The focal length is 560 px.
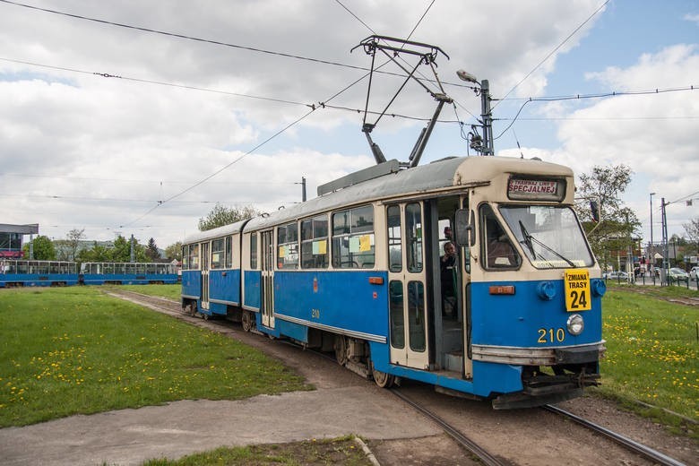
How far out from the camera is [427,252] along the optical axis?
7.46m

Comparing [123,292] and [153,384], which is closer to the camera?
[153,384]

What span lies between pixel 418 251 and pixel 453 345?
1324mm

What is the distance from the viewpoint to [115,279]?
2296 inches

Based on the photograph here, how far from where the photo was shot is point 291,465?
16.9 feet

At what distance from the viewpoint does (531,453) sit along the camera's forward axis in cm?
561

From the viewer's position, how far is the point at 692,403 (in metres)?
7.25

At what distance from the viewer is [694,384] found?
8.33m

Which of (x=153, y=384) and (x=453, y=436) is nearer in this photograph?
(x=453, y=436)

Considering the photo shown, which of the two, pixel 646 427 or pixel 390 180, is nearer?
pixel 646 427

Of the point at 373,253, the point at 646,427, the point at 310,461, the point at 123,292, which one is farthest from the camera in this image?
the point at 123,292

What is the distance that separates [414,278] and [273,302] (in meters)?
5.94

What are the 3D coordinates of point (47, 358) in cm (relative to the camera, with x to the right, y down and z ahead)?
(-551, 228, 1021)

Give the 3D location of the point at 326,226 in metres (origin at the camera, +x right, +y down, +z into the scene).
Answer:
(-0.40, -0.12, 9.80)

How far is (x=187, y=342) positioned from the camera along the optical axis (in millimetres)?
12617

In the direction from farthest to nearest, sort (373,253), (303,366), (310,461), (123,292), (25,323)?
(123,292), (25,323), (303,366), (373,253), (310,461)

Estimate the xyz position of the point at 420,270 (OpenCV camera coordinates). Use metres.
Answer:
(0.95, 0.50, 7.49)

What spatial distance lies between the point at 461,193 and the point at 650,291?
1171 inches

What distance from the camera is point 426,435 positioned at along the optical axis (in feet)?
20.6

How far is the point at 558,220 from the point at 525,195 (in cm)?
56

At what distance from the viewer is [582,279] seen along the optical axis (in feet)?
21.5

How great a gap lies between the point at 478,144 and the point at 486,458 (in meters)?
12.2

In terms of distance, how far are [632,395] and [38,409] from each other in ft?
25.6
